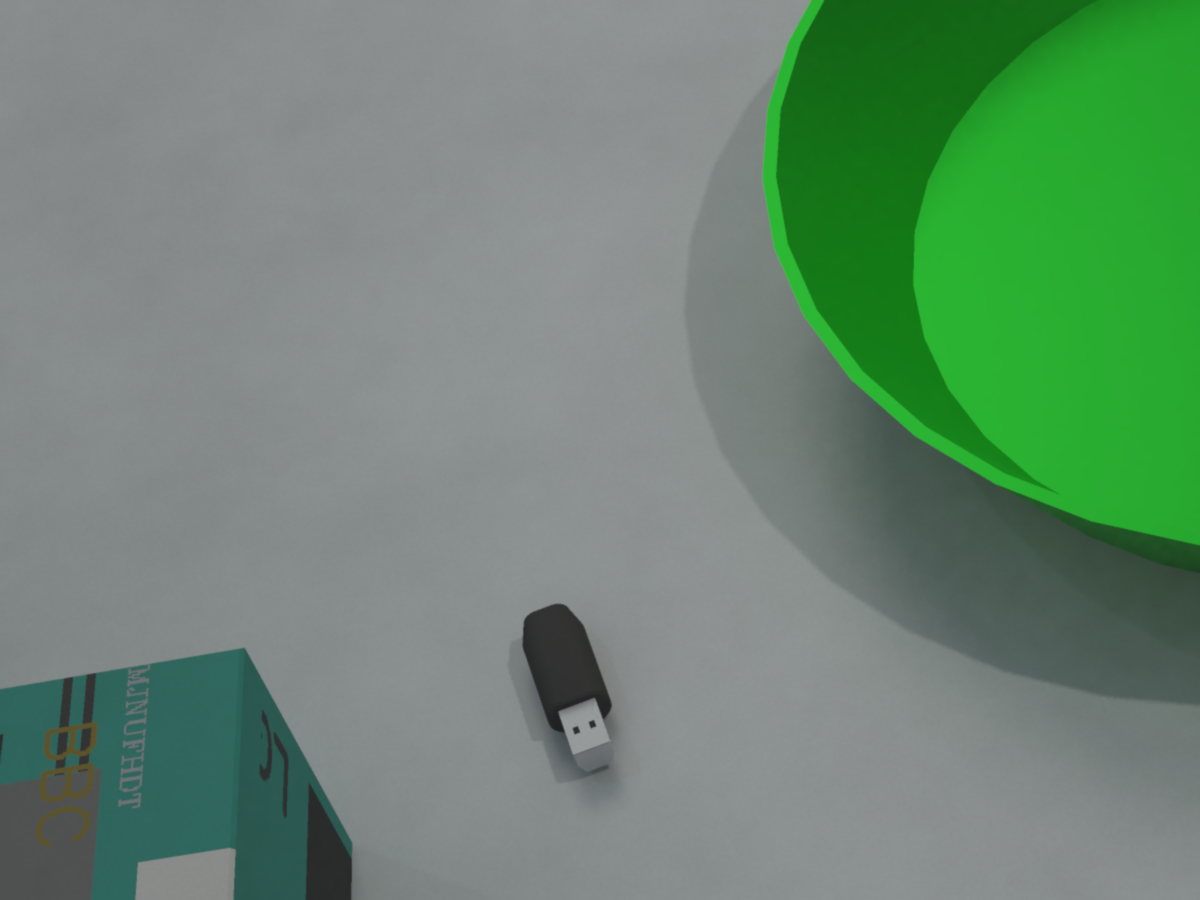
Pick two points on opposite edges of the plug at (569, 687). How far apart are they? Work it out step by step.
Real size ≈ 1.3 cm
Edges: (540, 698), (601, 676)
Size in pixels = √((601 − 540)² + (698 − 676)²) = 65 px
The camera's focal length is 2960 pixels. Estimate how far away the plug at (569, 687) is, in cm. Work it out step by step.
Depth = focal length × real size / size in pixels = 2960 × 1.3 / 65 = 59.2 cm
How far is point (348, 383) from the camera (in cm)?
69.0
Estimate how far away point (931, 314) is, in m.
0.658
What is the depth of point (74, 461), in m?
0.695
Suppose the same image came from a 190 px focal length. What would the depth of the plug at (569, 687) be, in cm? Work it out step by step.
Depth = focal length × real size / size in pixels = 190 × 1.3 / 65 = 3.8 cm
